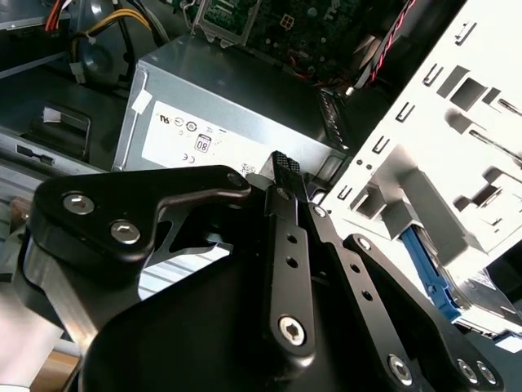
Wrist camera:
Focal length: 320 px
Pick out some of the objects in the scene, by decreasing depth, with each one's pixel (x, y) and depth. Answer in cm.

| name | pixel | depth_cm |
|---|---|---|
| green circuit board | [317, 39] | 29.6 |
| yellow black cable | [116, 15] | 25.3 |
| silver power supply unit | [192, 101] | 19.4 |
| red black twisted cable | [398, 24] | 15.7 |

